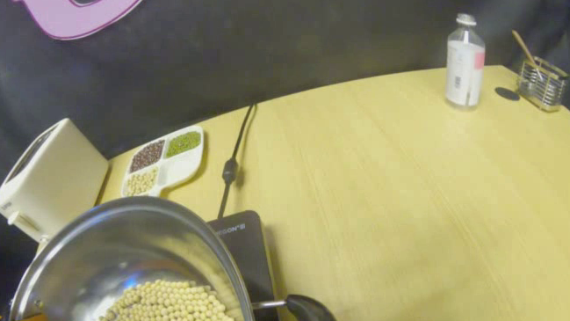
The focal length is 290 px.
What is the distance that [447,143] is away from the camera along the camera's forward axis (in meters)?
0.36

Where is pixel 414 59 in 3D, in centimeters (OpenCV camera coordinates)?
(27.0, -26.3, 53.0)

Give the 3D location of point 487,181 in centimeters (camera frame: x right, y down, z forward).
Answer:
(26.0, 1.5, 29.5)

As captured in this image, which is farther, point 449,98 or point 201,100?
point 201,100

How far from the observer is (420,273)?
23.3cm

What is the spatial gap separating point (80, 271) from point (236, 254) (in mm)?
156

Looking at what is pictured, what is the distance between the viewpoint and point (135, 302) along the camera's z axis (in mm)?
190

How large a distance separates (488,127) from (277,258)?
399 millimetres

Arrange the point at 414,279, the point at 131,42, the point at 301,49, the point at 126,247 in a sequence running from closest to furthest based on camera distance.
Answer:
the point at 126,247 → the point at 414,279 → the point at 131,42 → the point at 301,49

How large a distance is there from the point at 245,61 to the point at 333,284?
0.45m

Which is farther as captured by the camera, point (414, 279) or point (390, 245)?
point (390, 245)

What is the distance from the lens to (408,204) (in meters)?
0.30

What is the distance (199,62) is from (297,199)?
0.34 meters

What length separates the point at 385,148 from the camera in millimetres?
383

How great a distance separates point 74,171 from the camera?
0.40 meters

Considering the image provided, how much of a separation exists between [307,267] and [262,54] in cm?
42.1

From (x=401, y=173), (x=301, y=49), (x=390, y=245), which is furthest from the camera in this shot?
(x=301, y=49)

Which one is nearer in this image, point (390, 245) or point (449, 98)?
point (390, 245)

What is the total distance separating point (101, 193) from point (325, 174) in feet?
1.42

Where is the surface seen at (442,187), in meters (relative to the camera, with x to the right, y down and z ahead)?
(0.192, 0.029, 0.306)

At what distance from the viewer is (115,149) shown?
55.2cm

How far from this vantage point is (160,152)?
0.48 meters

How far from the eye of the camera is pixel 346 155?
1.279 ft
